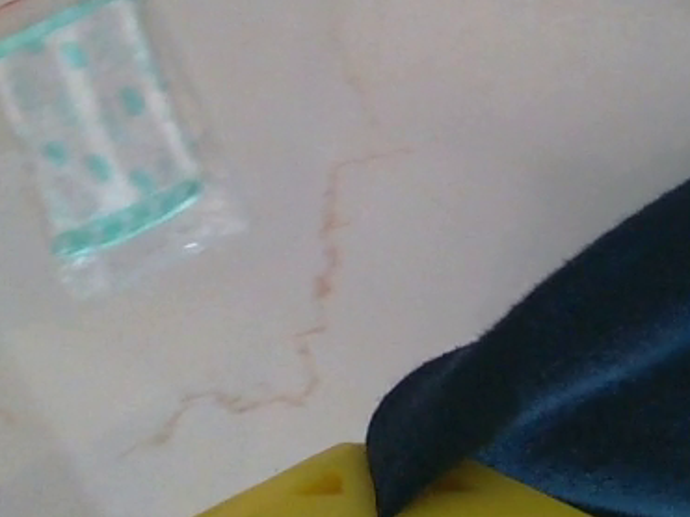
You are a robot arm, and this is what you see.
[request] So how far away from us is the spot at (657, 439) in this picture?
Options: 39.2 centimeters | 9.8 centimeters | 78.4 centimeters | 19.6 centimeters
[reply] 19.6 centimeters
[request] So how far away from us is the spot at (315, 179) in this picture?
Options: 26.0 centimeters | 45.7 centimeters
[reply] 26.0 centimeters
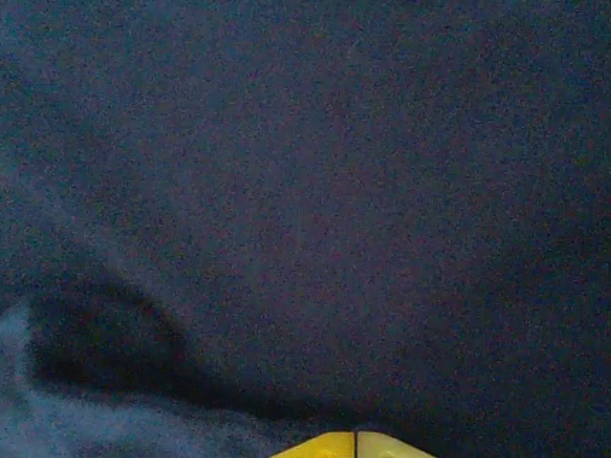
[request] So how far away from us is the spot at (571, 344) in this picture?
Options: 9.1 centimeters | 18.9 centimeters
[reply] 9.1 centimeters
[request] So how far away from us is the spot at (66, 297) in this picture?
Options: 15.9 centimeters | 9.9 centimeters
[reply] 15.9 centimeters
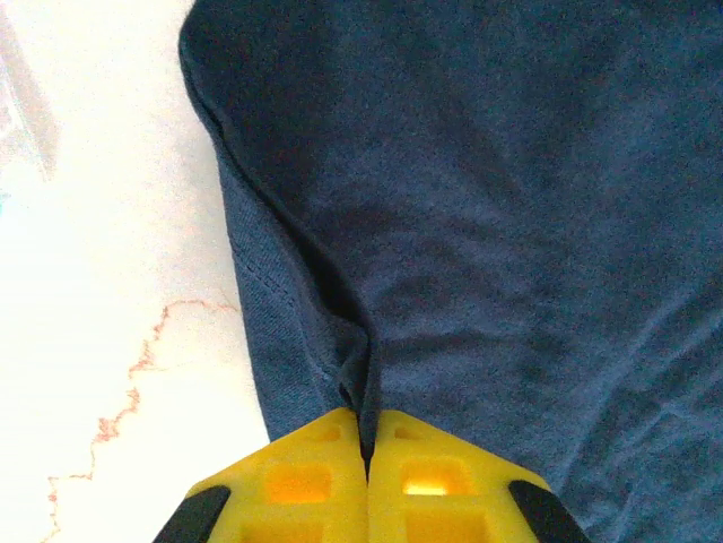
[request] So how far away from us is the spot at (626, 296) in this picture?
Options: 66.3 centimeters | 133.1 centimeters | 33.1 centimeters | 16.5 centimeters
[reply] 16.5 centimeters
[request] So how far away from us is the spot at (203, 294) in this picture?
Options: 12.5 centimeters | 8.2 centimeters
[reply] 12.5 centimeters
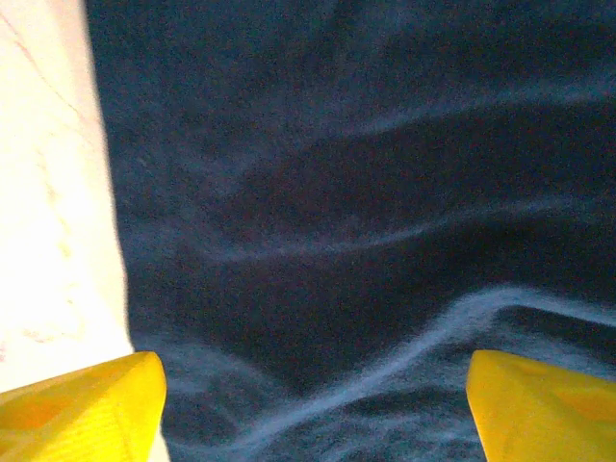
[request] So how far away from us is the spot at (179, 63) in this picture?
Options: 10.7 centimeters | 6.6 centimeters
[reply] 10.7 centimeters
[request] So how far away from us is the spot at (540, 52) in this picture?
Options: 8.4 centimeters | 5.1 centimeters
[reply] 8.4 centimeters
